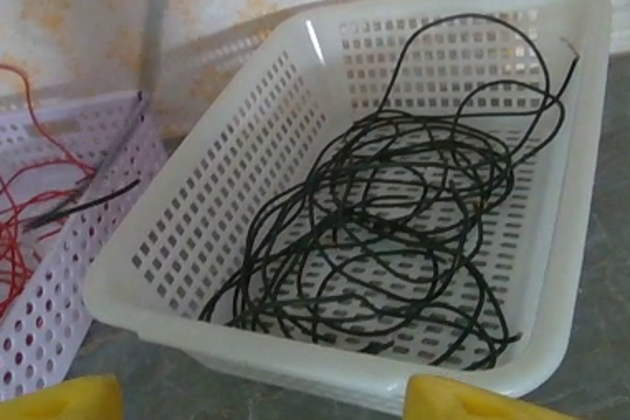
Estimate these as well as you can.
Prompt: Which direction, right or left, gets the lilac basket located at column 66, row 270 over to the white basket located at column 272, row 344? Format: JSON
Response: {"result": "right"}

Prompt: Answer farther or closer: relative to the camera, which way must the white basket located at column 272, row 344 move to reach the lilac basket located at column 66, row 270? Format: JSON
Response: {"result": "farther"}

